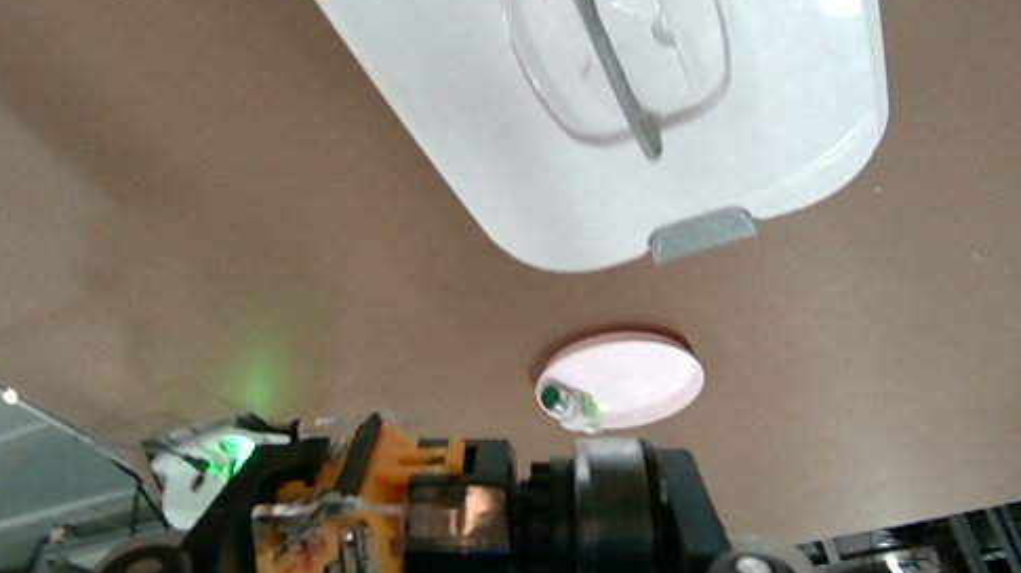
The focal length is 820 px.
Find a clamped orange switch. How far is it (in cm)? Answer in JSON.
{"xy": [363, 550], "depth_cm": 12.5}
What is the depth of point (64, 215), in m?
0.674
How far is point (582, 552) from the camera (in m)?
0.125
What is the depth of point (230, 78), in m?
0.581
